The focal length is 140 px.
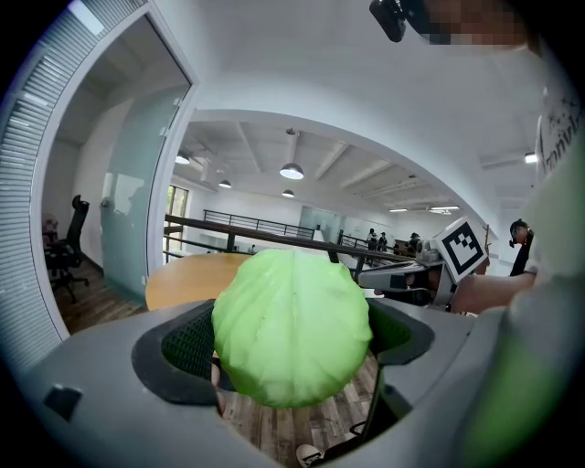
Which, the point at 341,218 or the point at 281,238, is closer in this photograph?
the point at 281,238

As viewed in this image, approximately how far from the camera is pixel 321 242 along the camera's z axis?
1338 millimetres

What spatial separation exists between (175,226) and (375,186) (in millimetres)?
9593

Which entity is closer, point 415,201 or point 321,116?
point 321,116

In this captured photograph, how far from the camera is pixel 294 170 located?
2.81 metres

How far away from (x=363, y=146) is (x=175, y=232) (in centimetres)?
755.1

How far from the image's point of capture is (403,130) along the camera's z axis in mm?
1216

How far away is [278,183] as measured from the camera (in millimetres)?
7167

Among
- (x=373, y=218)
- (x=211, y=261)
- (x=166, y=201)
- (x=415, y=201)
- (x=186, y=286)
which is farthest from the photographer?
(x=373, y=218)

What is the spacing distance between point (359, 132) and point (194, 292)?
6.211 ft

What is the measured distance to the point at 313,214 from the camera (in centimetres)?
734.4

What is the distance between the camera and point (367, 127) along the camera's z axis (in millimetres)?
1189

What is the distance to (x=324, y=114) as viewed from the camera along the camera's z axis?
1.15 m

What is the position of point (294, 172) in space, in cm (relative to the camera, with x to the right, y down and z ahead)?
(8.2, -128.8, 287.0)

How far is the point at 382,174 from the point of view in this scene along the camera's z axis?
4.55 meters

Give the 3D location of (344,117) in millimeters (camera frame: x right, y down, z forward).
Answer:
(566, -1215, 1166)

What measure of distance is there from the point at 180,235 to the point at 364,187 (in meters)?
9.51
